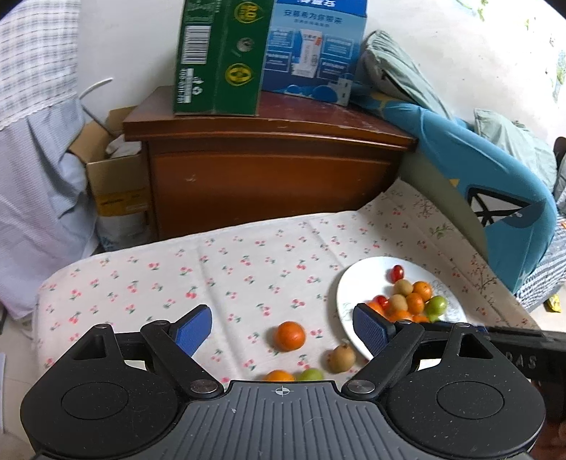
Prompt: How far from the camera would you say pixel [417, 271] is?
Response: The range from the camera to pixel [417, 271] is 387 millimetres.

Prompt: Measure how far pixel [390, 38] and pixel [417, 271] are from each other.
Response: As the crow flies, pixel [390, 38] to pixel [417, 271] is 708 millimetres.

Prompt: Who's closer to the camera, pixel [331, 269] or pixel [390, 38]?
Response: In the depth comparison of pixel [331, 269] and pixel [390, 38], the closer one is pixel [331, 269].

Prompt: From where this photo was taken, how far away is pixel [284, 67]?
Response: From where the picture was taken, pixel [284, 67] is about 543 millimetres away.

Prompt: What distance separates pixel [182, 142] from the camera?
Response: In camera coordinates, pixel [182, 142] has a depth of 345 millimetres.

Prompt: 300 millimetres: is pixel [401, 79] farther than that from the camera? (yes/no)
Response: yes

